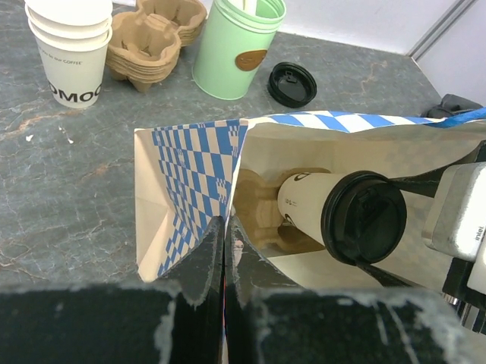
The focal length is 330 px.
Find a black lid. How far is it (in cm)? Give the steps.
Pixel: (291, 87)
Edges: (270, 74), (314, 96)
Span in the image = sqrt((314 - 270)^2 + (96 - 74)^2) = 49 px
Physical span ≈ 9.3 cm
Distance = focal length * physical span / span in the image = 330 * 9.3 / 49 = 62.6 cm
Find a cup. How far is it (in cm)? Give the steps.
Pixel: (345, 208)
Edges: (341, 174), (343, 261)
Span in the image = sqrt((343 - 341)^2 + (261 - 174)^2) = 87 px
Physical span ≈ 7.8 cm
Distance = focal length * physical span / span in the image = 330 * 7.8 / 87 = 29.6 cm
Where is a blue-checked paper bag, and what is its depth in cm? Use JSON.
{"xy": [191, 155], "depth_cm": 18.3}
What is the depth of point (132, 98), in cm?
49.8
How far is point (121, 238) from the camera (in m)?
0.381
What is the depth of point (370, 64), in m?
0.813
